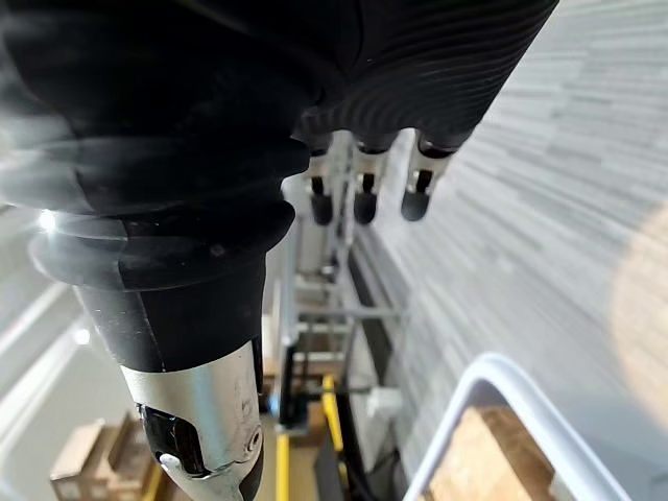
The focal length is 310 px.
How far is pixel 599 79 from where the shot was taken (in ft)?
2.509

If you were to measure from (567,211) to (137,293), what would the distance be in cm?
103.8

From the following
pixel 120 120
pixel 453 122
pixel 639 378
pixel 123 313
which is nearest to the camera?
pixel 120 120

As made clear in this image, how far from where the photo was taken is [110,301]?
6.4 cm

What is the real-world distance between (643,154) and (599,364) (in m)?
0.479

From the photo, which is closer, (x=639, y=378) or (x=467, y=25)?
(x=467, y=25)

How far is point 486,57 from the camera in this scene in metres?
0.074

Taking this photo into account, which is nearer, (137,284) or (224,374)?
(137,284)

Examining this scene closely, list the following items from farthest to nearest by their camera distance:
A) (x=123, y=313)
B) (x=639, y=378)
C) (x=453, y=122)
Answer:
(x=639, y=378), (x=453, y=122), (x=123, y=313)

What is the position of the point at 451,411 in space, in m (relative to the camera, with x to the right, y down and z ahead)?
(0.181, 0.212, 0.451)

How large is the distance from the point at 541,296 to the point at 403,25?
3.448ft

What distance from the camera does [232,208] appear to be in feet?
0.210

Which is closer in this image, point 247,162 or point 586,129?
point 247,162

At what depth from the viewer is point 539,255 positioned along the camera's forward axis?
3.021 ft

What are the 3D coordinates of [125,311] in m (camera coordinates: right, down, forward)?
(-0.042, 0.010, 0.067)

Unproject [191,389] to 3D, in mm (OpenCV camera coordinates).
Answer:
(-34, 33, 82)

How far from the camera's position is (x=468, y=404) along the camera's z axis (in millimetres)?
431

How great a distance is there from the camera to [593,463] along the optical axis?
0.301 m

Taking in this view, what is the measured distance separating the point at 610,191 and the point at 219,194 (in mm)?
973

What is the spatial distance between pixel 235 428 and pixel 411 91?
0.108 meters

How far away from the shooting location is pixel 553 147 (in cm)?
88.6

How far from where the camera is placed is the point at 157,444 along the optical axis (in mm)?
88

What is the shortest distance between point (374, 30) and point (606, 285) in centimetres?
94.0
